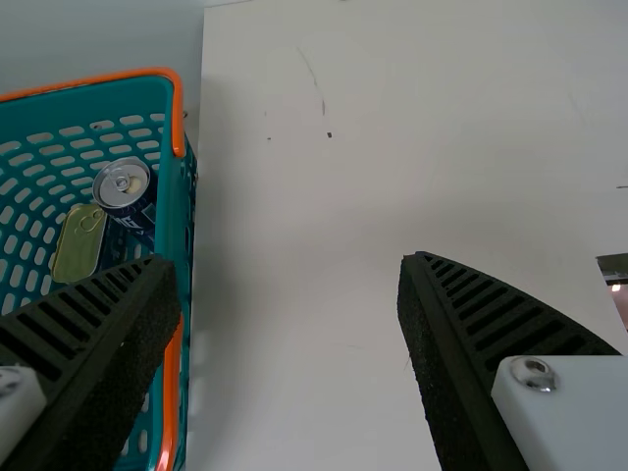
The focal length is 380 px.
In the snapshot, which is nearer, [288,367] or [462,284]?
[462,284]

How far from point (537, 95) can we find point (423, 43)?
0.127 m

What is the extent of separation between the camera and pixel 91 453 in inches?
2.78

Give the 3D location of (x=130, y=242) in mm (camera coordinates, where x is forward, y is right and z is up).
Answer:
(497, -240, -17)

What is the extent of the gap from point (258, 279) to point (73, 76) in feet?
1.478

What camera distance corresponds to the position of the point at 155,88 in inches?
14.31

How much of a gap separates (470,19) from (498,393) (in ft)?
1.489

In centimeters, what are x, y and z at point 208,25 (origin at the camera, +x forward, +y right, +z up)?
(45.4, -12.6, 24.4)

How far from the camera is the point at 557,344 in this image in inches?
3.04

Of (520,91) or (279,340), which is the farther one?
(520,91)

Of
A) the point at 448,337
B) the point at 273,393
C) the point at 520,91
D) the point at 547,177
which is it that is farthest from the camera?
the point at 520,91

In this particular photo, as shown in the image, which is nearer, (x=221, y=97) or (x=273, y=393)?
(x=273, y=393)

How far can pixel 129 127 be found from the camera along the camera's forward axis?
16.28 inches

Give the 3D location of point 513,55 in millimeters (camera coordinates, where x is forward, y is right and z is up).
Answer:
(386, 203, 177)

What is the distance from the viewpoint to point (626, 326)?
0.270m

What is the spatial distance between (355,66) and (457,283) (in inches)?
13.81

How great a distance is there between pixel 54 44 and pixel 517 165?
0.570 m

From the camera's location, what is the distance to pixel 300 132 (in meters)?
0.369

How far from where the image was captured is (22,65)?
51.2 centimetres

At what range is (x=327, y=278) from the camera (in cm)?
30.3

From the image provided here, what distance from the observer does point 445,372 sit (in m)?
0.077

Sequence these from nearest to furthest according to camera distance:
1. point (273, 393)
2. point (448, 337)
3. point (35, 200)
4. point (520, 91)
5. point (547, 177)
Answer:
point (448, 337) < point (273, 393) < point (547, 177) < point (520, 91) < point (35, 200)

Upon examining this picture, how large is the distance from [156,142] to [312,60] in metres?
0.199
